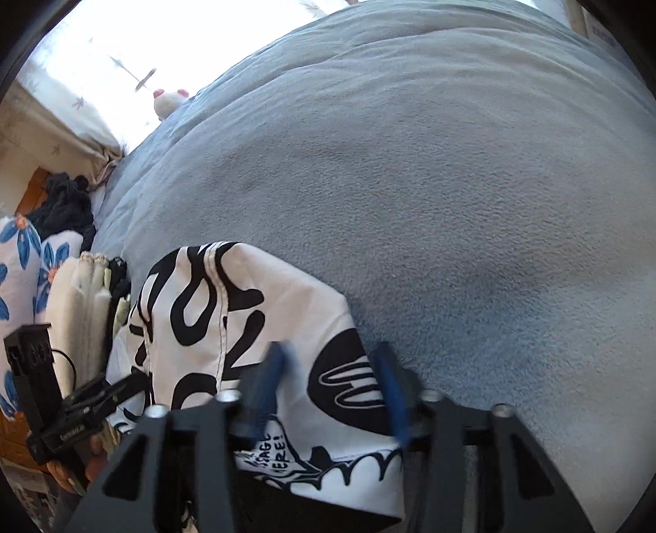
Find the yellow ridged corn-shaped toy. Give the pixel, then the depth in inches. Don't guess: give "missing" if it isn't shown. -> missing
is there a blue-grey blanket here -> Yep.
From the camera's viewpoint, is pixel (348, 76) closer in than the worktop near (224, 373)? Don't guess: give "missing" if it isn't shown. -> missing
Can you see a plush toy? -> Yep.
